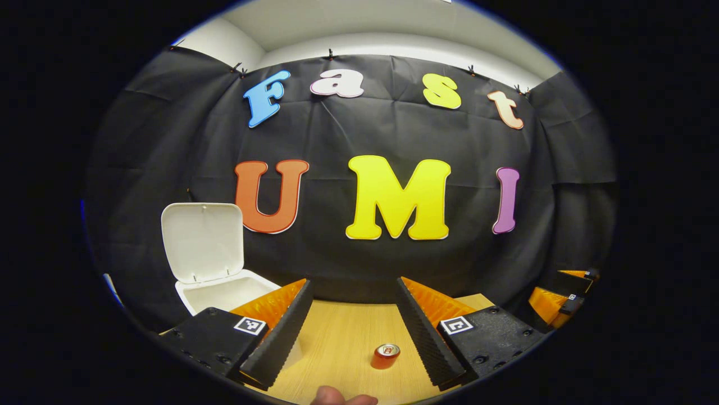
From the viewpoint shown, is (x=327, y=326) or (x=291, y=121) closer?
(x=327, y=326)

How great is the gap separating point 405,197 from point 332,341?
558 mm

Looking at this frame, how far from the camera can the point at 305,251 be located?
56.2 cm

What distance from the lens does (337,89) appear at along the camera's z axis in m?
0.555

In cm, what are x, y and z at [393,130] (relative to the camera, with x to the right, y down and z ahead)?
(12.2, -30.4, 55.8)

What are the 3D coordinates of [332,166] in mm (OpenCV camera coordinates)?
(-81, -154, 561)

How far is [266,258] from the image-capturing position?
21.97 inches

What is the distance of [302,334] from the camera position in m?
0.400

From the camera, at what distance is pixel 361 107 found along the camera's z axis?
56.2 cm

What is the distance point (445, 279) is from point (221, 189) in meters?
0.936

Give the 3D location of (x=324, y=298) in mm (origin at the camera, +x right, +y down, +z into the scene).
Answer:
(-126, 386, 588)

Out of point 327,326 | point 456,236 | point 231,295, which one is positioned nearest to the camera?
point 231,295

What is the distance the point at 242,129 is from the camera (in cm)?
57.0

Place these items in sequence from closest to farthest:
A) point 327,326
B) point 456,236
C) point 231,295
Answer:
point 231,295 < point 327,326 < point 456,236

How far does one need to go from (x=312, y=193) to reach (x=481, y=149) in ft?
2.074

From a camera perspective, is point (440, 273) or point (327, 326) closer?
point (327, 326)

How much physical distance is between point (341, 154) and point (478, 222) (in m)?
0.537

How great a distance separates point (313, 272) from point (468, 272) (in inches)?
22.45

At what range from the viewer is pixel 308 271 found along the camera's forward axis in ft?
1.847

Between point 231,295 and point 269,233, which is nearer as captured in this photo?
point 231,295

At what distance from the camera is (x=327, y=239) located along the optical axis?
1.835 ft

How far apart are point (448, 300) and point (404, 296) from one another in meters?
0.034

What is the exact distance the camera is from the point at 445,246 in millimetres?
551
